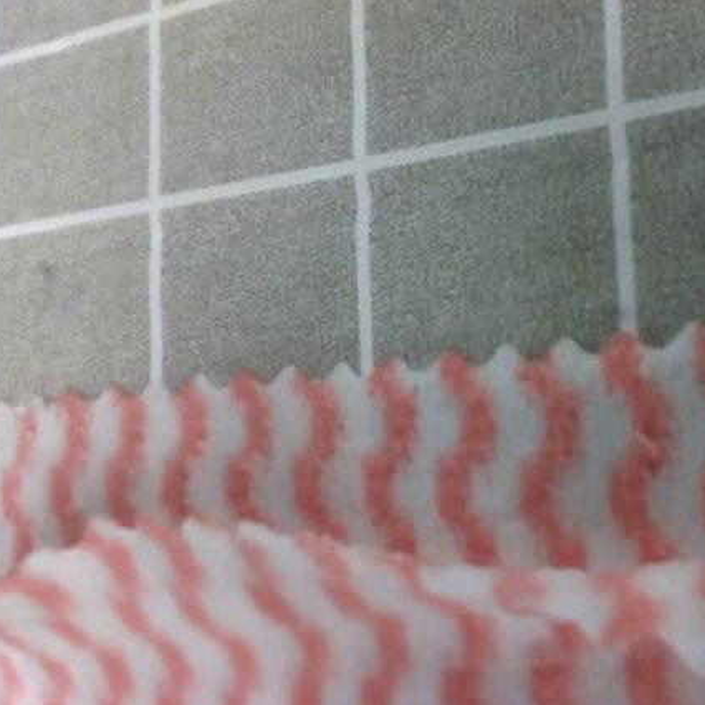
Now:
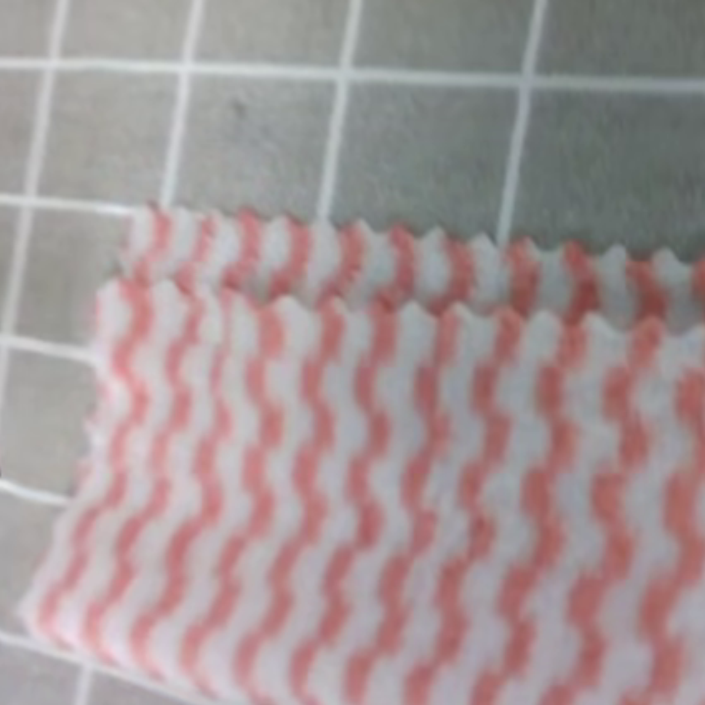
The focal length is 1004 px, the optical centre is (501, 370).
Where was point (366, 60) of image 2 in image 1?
[177, 181]
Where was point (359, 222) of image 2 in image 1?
[198, 379]
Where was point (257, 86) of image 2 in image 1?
[63, 240]
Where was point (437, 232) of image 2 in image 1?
[289, 372]
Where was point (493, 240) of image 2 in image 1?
[356, 369]
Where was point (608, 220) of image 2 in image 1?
[487, 316]
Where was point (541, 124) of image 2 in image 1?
[387, 214]
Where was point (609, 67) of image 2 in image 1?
[452, 126]
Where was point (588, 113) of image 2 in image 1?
[438, 188]
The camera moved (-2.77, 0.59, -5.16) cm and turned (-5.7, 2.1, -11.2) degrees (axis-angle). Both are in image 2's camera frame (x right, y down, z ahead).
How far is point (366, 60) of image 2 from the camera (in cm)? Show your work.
Match in image 1: (177, 181)
Lens distortion: small
Without the rotation = (177, 181) rotated by (5.7, -2.1, 11.2) degrees = (181, 7)
Parallax in x = 181 - 366 = -185 px
Pixels from centre = 181 - 501 = -320 px
Depth = (focal length * move right - pixels from centre * move ahead) / parallax = (1004 * (-2.77) - (-320) * (-5.16)) / (-185) = (-2781.08 - 1651.2) / (-185) = -4432.28 / (-185) = 24.0 cm
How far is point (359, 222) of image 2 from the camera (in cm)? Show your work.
Match in image 1: (198, 379)
Lens distortion: small
Without the rotation = (198, 379) rotated by (5.7, -2.1, 11.2) degrees = (169, 215)
Parallax in x = 169 - 359 = -190 px
Pixels from centre = 169 - 501 = -332 px
Depth = (focal length * move right - pixels from centre * move ahead) / parallax = (1004 * (-2.77) - (-332) * (-5.16)) / (-190) = (-2781.08 - 1713.12) / (-190) = -4494.2 / (-190) = 23.7 cm
